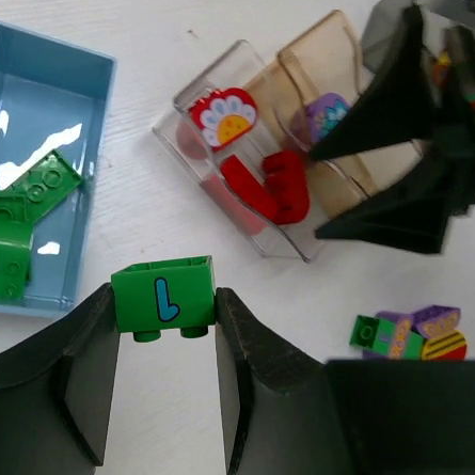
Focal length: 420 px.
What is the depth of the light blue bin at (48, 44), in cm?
25.3
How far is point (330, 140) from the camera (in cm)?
31.1
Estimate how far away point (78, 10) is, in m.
0.329
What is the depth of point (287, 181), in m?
0.352
